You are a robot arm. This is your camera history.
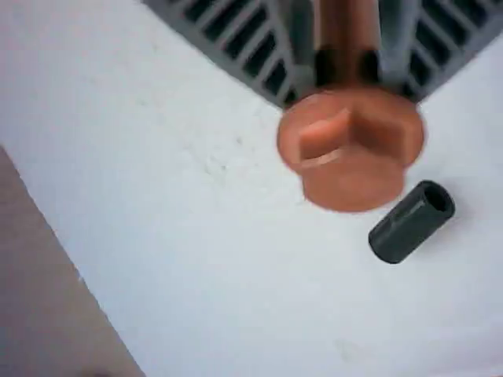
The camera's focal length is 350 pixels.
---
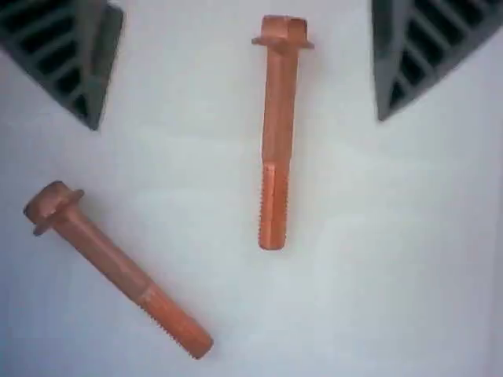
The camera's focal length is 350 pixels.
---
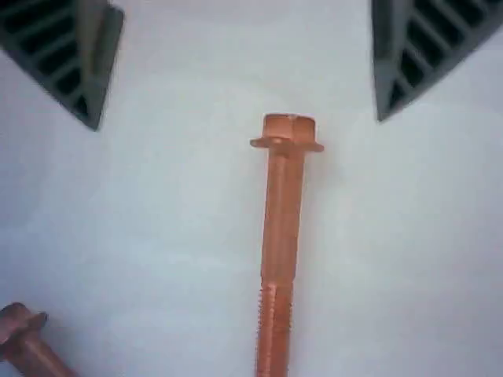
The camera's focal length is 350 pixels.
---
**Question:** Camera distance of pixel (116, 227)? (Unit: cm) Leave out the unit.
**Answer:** 23.8

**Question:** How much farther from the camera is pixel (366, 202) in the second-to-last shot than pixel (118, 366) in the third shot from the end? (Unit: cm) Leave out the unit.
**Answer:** 5.1

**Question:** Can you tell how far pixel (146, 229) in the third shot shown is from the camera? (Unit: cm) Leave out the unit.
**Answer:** 23.9

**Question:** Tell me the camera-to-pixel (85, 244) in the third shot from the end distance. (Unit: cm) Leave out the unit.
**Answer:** 24.3

